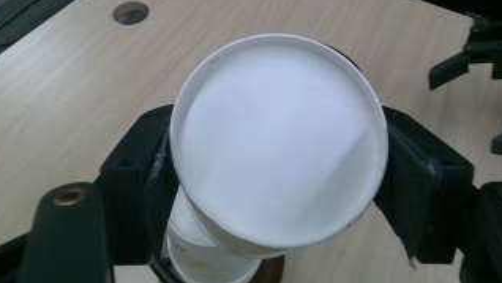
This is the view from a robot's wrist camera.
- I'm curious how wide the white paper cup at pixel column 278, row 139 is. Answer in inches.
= 2.0
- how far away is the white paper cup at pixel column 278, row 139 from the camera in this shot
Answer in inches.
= 3.2
